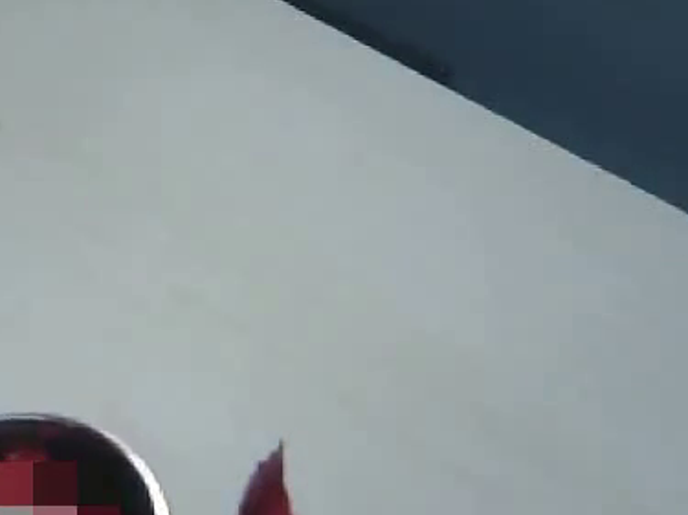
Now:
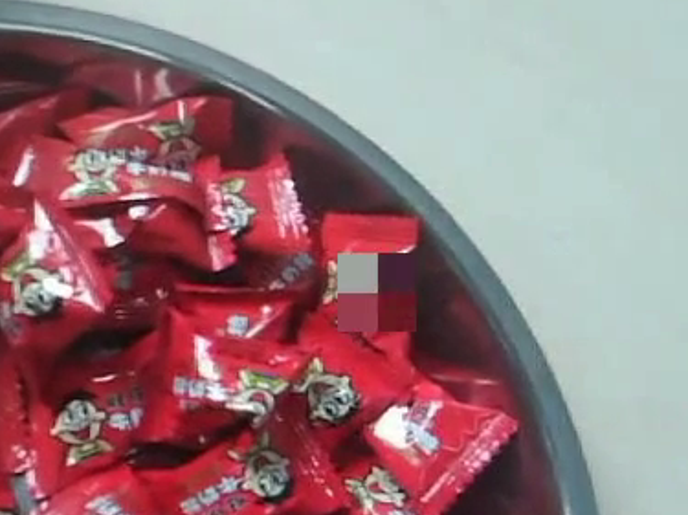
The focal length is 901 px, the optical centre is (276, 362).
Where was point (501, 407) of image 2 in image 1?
out of view
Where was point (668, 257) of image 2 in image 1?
out of view
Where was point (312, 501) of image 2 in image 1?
out of view
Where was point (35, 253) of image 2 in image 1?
out of view
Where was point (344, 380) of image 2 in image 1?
out of view
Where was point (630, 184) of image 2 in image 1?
out of view
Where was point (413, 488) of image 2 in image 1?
out of view
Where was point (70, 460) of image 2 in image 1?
out of view
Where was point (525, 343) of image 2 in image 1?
out of view
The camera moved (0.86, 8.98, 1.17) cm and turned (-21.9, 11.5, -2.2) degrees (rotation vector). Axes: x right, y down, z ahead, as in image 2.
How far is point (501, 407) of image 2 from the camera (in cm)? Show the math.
In image 1: out of view, so can't triangulate
Depth by eye ≈ 20.6 cm
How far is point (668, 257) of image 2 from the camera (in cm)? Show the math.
In image 1: out of view, so can't triangulate
Depth by eye ≈ 27.8 cm
